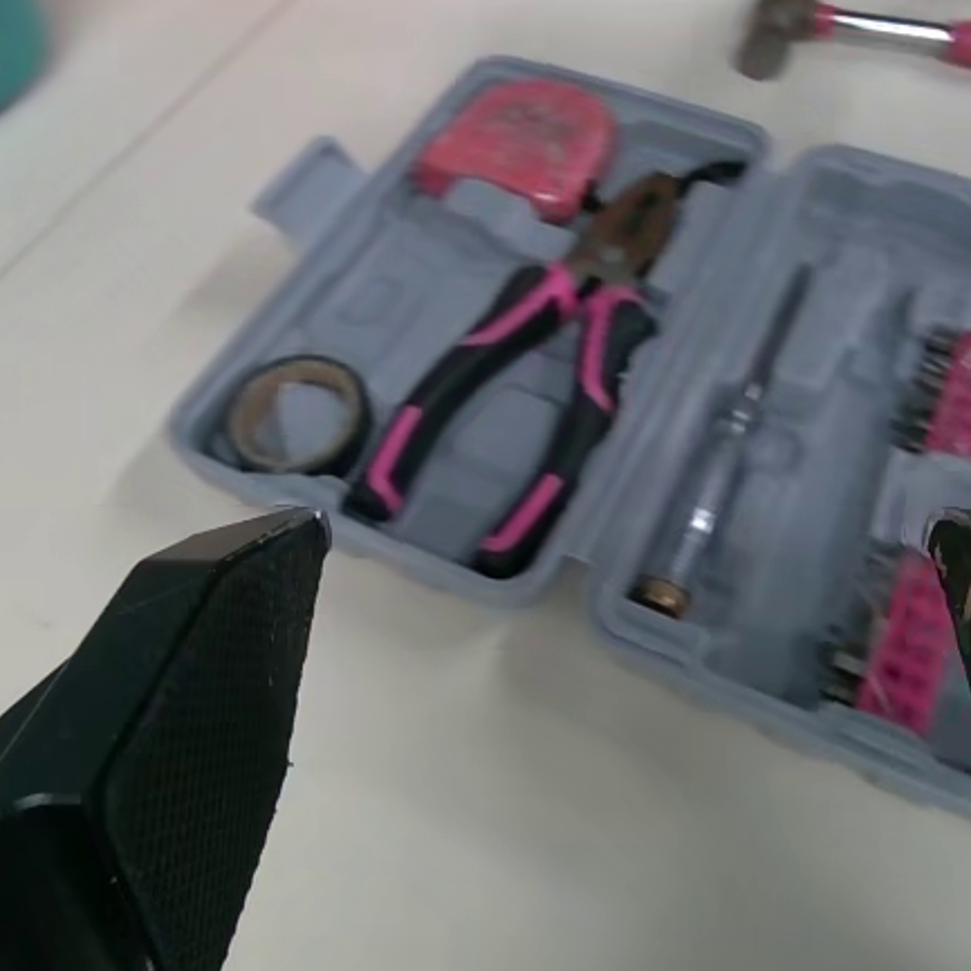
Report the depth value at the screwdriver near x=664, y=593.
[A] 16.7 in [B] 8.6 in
B
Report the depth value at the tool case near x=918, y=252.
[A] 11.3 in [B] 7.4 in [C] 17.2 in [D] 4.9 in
A
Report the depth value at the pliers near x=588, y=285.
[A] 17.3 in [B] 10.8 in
B
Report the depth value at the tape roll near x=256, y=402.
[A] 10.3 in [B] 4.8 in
A
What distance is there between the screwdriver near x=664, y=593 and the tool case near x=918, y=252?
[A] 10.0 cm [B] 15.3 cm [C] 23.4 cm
B
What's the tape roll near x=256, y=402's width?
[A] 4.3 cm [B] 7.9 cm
A
